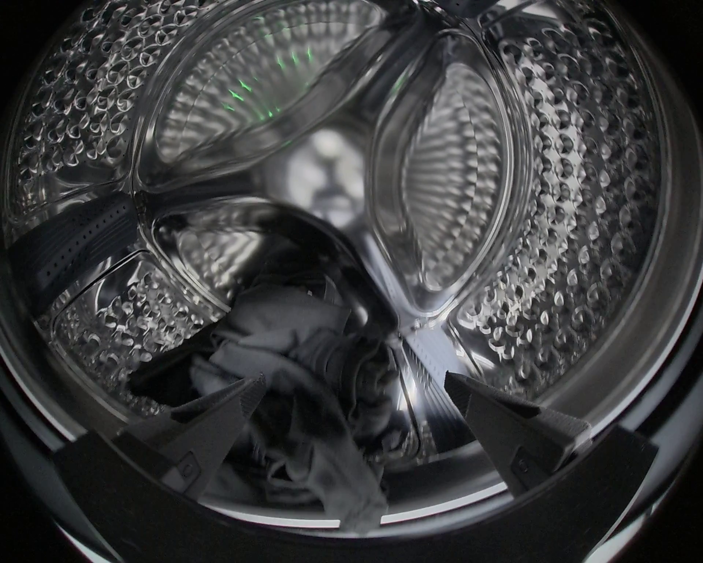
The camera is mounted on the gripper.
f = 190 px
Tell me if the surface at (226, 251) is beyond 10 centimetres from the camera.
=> Yes
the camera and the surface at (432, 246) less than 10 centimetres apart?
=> No
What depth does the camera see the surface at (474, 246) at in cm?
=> Approximately 23.8 centimetres
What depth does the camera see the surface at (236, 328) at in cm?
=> Approximately 16.1 centimetres
